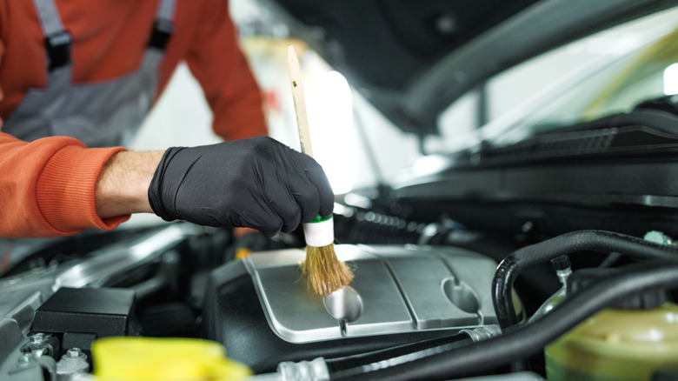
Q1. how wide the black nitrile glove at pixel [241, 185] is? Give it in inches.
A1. 3.4 in

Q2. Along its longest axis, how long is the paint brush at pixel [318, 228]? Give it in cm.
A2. 24.2 cm

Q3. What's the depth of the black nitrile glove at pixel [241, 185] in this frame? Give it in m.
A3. 0.526 m

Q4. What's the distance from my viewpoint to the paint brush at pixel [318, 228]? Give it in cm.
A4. 52.7 cm

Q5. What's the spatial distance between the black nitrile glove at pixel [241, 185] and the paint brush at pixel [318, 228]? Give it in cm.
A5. 8.6 cm

